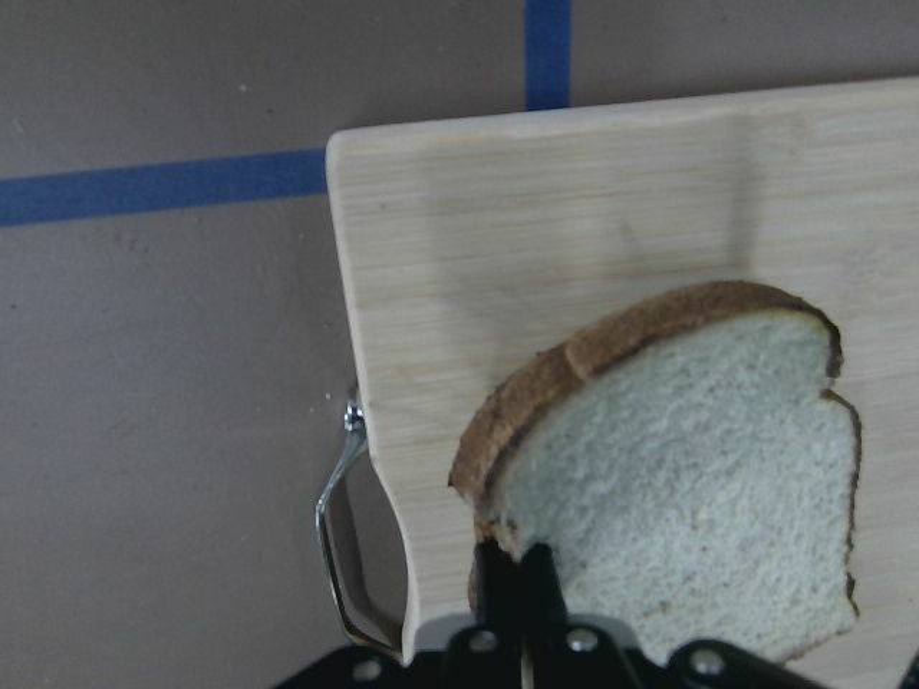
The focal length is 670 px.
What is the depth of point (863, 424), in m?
0.18
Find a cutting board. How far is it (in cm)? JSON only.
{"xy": [493, 233], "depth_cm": 14.2}
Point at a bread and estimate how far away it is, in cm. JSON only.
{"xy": [678, 445], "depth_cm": 14.8}
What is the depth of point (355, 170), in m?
0.13
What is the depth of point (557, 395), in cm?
13.8
